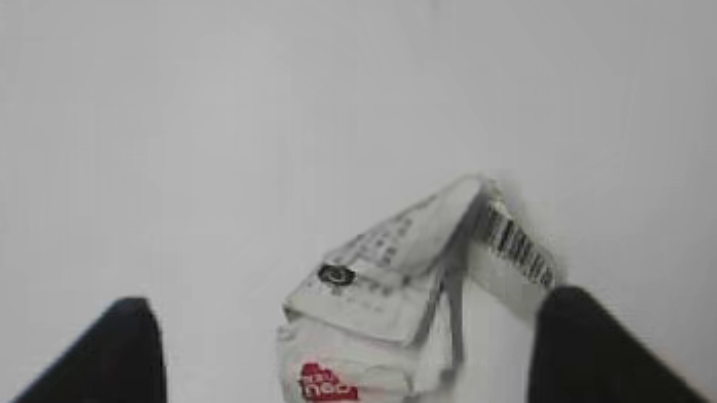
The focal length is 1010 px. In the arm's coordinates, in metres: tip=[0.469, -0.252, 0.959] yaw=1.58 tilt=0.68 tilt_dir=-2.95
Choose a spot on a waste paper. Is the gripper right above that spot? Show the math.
Waste paper: at (399, 292)
Spot straight below the gripper: (428, 394)
Gap right in the image ≈ -0.006 m
Gap up in the image ≈ 0.026 m
Image right, in the arm's axes = (cos(yaw), sin(yaw)) = (cos(1.58), sin(1.58)) = (-0.009, 1.000)
Image up, in the arm's axes = (-sin(yaw), cos(yaw)) = (-1.000, -0.009)
Move = gap right × image right + gap up × image up = -0.006 × (-0.009, 1.000) + 0.026 × (-1.000, -0.009) = (-0.026, -0.006) m
Target = tip + move = (0.469, -0.252) + (-0.026, -0.006) = (0.443, -0.258) m
Length of the move = √((-0.026)² + (-0.006)²) = 0.027 m
Lined up (within 0.02 m)? 0.027 ≥ 0.02, so no
